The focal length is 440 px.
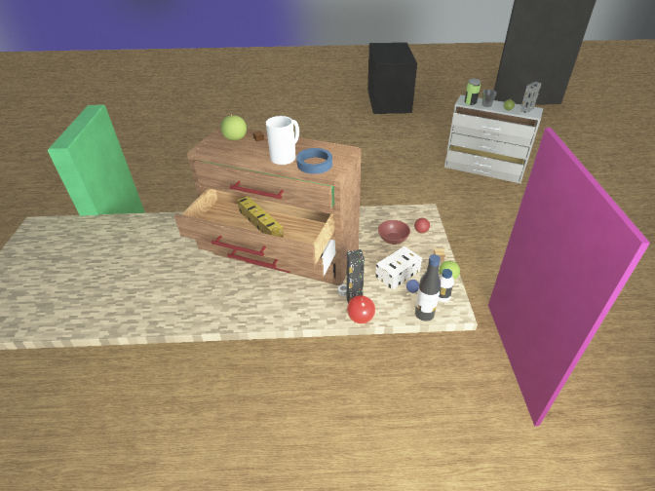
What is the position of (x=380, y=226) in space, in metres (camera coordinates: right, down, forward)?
(0.193, -0.069, 1.596)

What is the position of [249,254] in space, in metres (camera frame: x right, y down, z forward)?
(-0.235, 0.028, 1.348)

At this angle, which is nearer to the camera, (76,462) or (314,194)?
(314,194)

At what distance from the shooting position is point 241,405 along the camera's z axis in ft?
6.015

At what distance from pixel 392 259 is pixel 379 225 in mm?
199

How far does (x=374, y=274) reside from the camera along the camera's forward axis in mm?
1471

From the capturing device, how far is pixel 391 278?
138.9cm

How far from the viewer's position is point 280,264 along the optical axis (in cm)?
132.6

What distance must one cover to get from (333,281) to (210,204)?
0.461 m

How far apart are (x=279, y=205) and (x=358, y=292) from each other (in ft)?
1.181

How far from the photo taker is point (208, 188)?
139.1cm

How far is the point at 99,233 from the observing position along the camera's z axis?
1671mm

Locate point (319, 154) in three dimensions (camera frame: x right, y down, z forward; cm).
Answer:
(-2.2, -25.8, 125.9)

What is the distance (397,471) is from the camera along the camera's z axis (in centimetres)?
161.7

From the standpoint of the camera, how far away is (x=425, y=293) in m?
1.243

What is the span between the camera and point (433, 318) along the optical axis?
4.338 feet

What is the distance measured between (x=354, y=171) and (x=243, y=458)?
3.780 feet

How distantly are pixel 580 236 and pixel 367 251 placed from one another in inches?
26.71

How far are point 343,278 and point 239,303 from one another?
33.9cm
